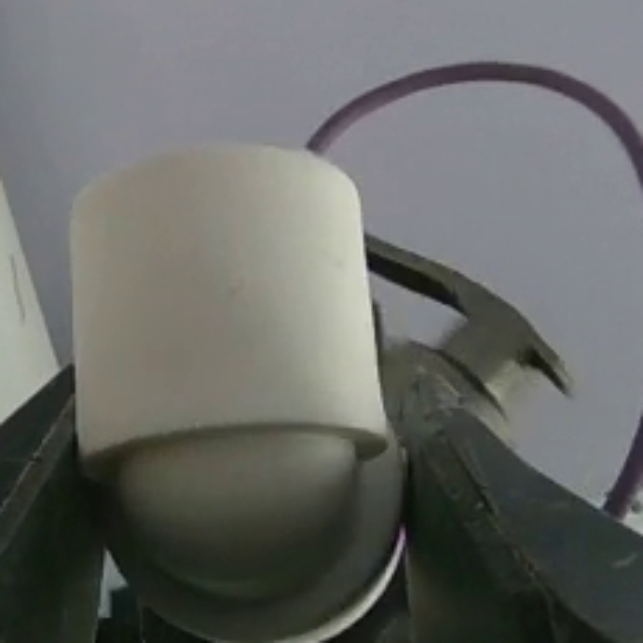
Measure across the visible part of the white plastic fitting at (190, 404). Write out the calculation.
Physical size ≈ 3.4 cm
Endpoints: (78, 422), (374, 377)
Size in pixels = √((374 - 78)² + (422 - 377)²) = 299 px
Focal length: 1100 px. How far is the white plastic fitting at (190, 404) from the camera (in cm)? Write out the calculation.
Distance from the camera = focal length × physical size / size in pixels = 1100 × 3.4 / 299 = 12.5 cm
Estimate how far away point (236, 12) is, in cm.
77.9
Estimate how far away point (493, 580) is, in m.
0.086
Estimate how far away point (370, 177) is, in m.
0.797
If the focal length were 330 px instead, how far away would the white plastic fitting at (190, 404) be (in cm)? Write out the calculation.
Distance from the camera = focal length × physical size / size in pixels = 330 × 3.4 / 299 = 3.8 cm
